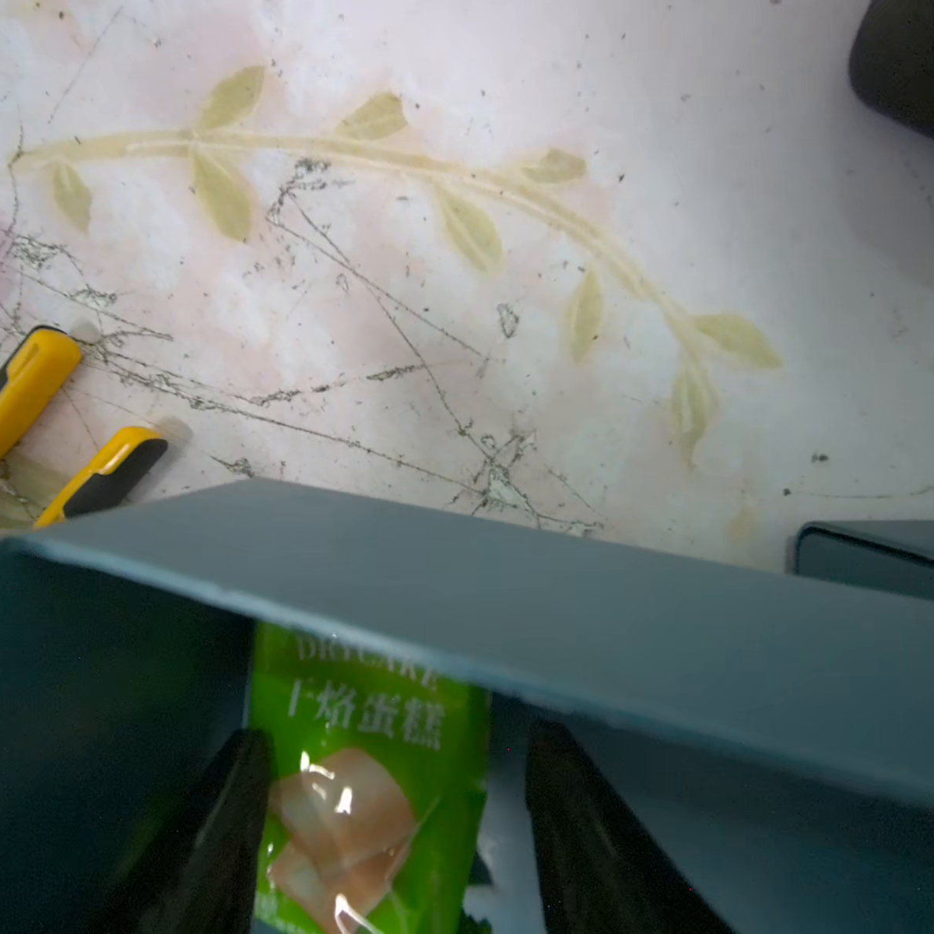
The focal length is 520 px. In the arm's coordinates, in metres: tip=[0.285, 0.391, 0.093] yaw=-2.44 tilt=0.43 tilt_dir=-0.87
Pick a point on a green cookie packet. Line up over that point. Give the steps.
Green cookie packet: at (367, 791)
Spot straight below the gripper: (397, 757)
Offset right in the image ≈ -0.005 m
Offset up in the image ≈ -0.003 m
Image right, in the arm's axes = (cos(yaw), sin(yaw)) = (cos(-2.44), sin(-2.44)) = (-0.764, -0.645)
Image up, in the arm's axes = (-sin(yaw), cos(yaw)) = (0.645, -0.764)
Move = offset right · image right + offset up · image up = -0.005 · (-0.764, -0.645) + (-0.003) · (0.645, -0.764) = (0.002, 0.006) m
New position = tip + move = (0.285, 0.391) + (0.002, 0.006) = (0.287, 0.397) m
Distance to move = √(0.002² + 0.006²) = 0.006 m
Lined up before the move (within 0.02 m)? 0.006 < 0.02, so yes
